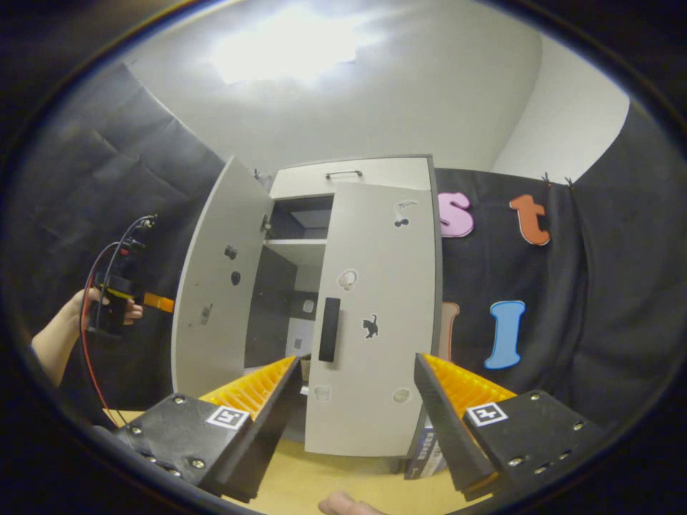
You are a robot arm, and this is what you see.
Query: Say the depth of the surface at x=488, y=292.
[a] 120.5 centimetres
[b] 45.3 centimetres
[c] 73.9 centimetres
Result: c
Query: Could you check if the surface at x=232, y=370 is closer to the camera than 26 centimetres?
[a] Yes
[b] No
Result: b
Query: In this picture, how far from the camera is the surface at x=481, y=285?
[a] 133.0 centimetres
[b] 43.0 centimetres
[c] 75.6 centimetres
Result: c
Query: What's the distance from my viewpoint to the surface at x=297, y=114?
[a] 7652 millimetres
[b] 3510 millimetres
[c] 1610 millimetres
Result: c
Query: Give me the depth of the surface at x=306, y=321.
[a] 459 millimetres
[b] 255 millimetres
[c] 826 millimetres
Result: c
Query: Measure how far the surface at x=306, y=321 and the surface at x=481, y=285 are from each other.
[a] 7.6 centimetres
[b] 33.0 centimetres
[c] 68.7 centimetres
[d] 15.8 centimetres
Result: c
